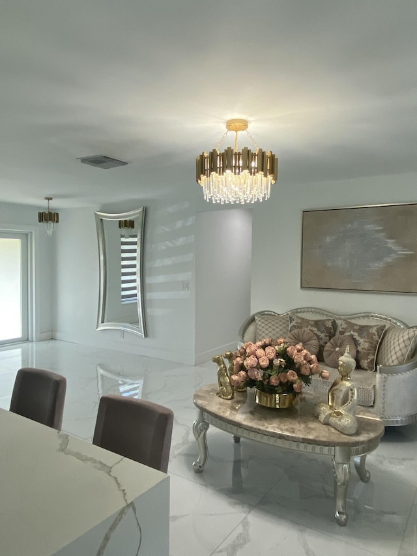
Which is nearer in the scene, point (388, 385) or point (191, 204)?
point (388, 385)

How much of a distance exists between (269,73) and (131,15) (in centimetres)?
70

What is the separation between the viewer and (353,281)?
4262mm

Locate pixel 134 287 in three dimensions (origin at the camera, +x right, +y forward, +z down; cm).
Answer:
(-113, 614, 14)

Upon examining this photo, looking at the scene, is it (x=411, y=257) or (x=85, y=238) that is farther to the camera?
(x=85, y=238)

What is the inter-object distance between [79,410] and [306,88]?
3.39 meters

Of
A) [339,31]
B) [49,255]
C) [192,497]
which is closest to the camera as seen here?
[339,31]

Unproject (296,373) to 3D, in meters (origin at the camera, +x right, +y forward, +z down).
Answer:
(0.55, 2.51, 0.59)

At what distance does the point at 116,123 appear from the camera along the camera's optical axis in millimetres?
2566

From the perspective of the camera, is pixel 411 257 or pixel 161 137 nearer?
pixel 161 137

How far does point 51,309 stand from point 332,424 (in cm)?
626

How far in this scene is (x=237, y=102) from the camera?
2.21m

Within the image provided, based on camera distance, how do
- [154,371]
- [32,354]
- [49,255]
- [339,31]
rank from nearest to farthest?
[339,31] < [154,371] < [32,354] < [49,255]

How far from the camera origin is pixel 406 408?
331 cm

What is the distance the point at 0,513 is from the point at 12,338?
21.9ft

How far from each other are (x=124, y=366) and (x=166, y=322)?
0.86 m

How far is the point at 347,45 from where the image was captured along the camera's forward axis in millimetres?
1617

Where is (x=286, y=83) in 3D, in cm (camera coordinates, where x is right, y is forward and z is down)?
(38, 196, -95)

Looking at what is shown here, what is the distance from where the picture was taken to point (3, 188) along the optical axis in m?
5.05

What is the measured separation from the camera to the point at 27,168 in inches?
154

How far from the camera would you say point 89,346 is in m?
6.81

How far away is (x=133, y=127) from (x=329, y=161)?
1791 mm

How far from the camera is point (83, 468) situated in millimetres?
1172
